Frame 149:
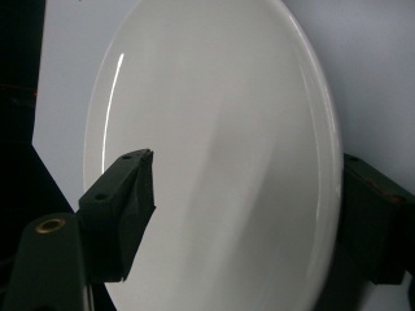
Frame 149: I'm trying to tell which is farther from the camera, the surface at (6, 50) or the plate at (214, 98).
It would be the surface at (6, 50).

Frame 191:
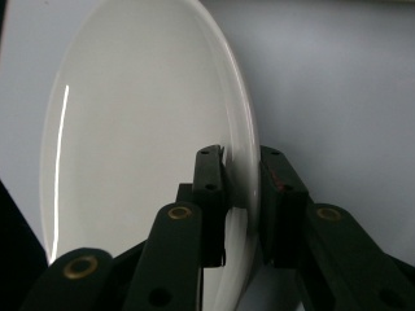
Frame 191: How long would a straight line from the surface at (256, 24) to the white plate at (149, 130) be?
They're about 81 mm apart.

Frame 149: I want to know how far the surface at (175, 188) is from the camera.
I'd say 169 mm.

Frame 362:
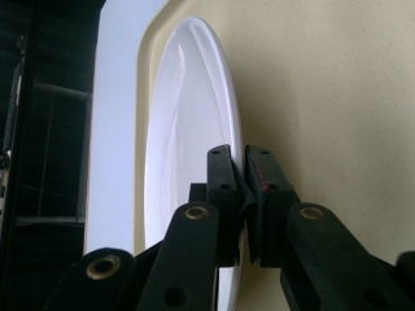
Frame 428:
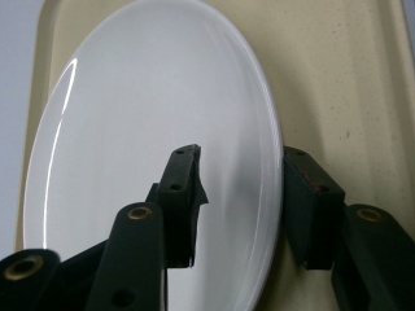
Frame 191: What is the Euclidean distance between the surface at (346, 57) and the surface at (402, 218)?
Just about 57 mm.

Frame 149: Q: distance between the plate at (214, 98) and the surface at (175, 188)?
Looks like 60 mm.

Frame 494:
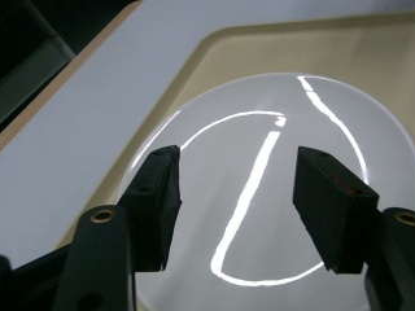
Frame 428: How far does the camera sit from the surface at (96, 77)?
It's about 194 mm away.

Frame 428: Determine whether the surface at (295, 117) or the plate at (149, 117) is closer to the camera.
It's the surface at (295, 117).

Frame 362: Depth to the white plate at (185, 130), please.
Depth: 205 mm.

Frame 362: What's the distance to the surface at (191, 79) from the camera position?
Its depth is about 196 mm.

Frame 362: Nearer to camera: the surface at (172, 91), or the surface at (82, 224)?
The surface at (172, 91).

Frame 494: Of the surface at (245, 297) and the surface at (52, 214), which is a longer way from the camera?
The surface at (52, 214) is the farther one.

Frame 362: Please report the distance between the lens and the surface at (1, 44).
Somewhere near 1592 mm.

